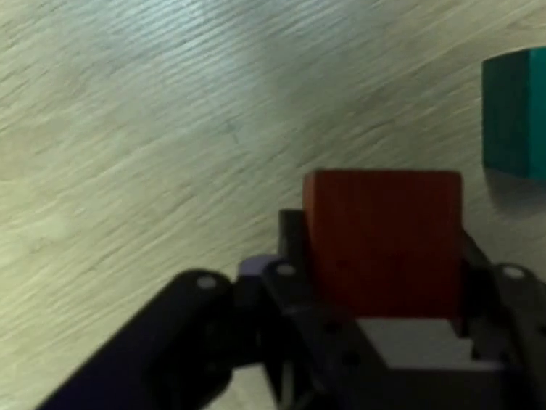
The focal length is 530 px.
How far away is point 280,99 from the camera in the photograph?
24.9 centimetres

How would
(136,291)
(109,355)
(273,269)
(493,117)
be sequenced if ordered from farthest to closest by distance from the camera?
1. (136,291)
2. (493,117)
3. (273,269)
4. (109,355)

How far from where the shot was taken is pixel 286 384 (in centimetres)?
11.0

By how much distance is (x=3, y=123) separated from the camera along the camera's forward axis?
0.253 m

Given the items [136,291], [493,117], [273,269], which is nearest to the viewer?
[273,269]

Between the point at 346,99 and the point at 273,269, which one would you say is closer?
the point at 273,269

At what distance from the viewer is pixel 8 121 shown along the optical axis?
0.253 m

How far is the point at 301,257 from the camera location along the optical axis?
0.137m

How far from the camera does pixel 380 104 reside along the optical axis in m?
0.248

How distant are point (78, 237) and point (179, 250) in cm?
5.1

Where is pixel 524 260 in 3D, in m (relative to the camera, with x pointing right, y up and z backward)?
(0.120, -0.026, -0.258)

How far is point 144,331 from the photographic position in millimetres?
102

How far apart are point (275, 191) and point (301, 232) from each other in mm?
106

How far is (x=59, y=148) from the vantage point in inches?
10.04

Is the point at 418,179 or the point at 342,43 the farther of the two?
the point at 342,43

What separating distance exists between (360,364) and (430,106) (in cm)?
18.4

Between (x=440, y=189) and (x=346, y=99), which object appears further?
(x=346, y=99)

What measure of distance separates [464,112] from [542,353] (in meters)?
0.174

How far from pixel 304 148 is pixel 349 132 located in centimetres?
2.2

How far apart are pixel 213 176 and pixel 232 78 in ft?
0.156

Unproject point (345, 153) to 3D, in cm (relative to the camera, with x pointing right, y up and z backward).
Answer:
(3.4, 2.4, -25.2)

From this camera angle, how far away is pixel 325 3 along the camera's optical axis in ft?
0.791

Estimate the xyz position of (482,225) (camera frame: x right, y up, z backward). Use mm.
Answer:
(100, -10, -256)
